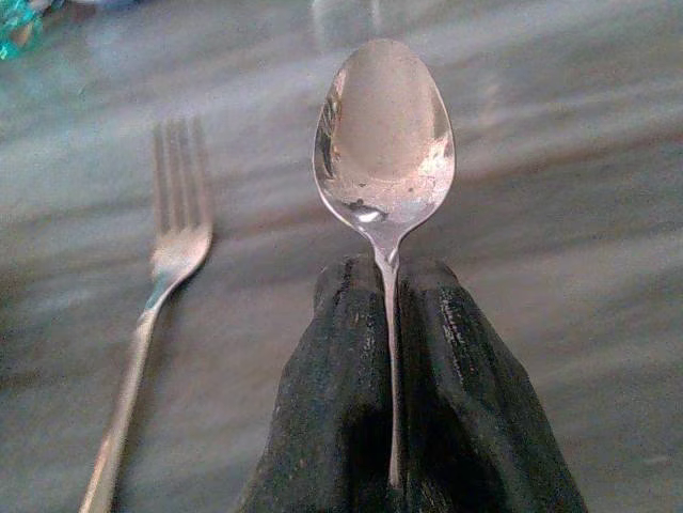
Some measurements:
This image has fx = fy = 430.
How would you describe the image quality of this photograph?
Grainy and slightly blurry
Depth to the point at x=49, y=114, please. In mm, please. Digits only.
270
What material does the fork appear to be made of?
Shiny metal
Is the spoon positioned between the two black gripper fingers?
Yes, the spoon is between the two black gripper fingers.
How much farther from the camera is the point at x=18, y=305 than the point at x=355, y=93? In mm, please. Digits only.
29
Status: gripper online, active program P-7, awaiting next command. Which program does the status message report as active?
P-7
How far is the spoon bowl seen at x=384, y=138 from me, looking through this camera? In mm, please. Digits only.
128
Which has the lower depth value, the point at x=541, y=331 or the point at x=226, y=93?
point at x=541, y=331
